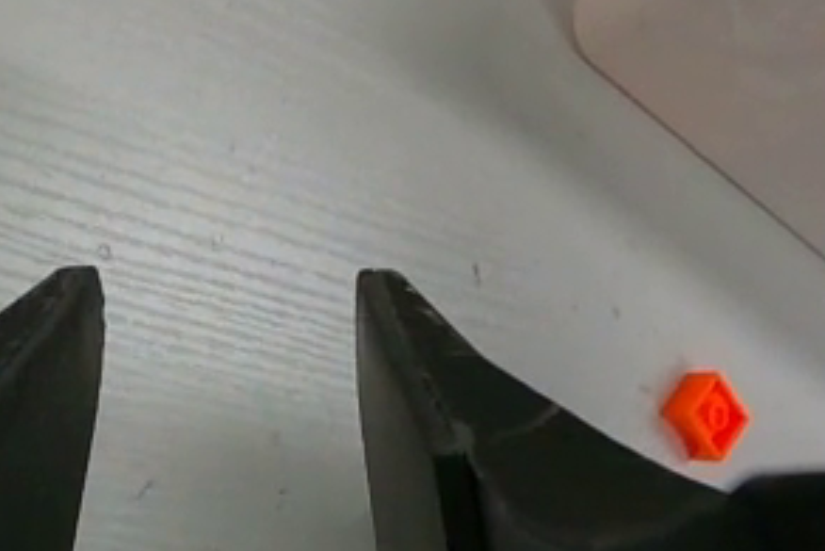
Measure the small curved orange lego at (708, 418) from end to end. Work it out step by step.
True size ≈ 2.1 cm
Edge pixels: (684, 379), (729, 451)
Apparent size = √((729 − 684)² + (451 − 379)²) = 85 px
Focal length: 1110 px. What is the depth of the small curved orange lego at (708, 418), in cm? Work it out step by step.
Distance = focal length × true size ÷ apparent size = 1110 × 2.1 ÷ 85 = 27.4 cm
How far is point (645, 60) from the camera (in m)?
0.270
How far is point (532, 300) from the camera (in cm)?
26.0
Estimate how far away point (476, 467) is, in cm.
8.0
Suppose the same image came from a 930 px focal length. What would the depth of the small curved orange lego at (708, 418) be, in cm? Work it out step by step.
Distance = focal length × true size ÷ apparent size = 930 × 2.1 ÷ 85 = 23.0 cm
